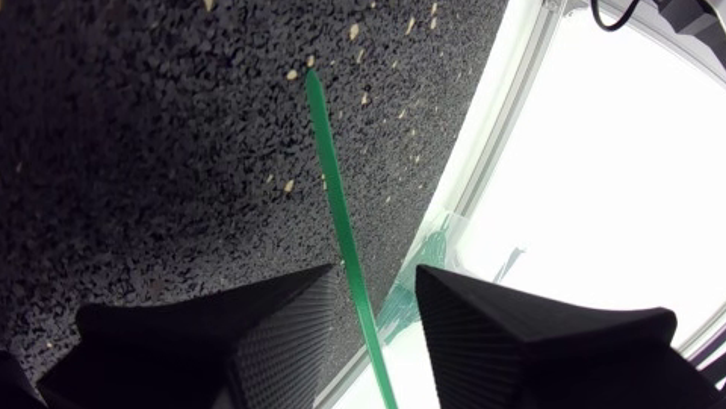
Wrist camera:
| the spot at (x=130, y=270) range from camera | 7 centimetres |
| depth reading for the spot at (x=91, y=185) | 5 centimetres |
| sensor-to-spot at (x=459, y=71) distance | 21 centimetres |
| the spot at (x=197, y=294) camera distance | 10 centimetres |
| depth at the spot at (x=596, y=249) | 63 centimetres |
| less depth (the spot at (x=570, y=56) vs the spot at (x=428, y=124)) | The spot at (x=428, y=124) |
| measured distance the spot at (x=130, y=270) to the spot at (x=197, y=294) | 3 centimetres |
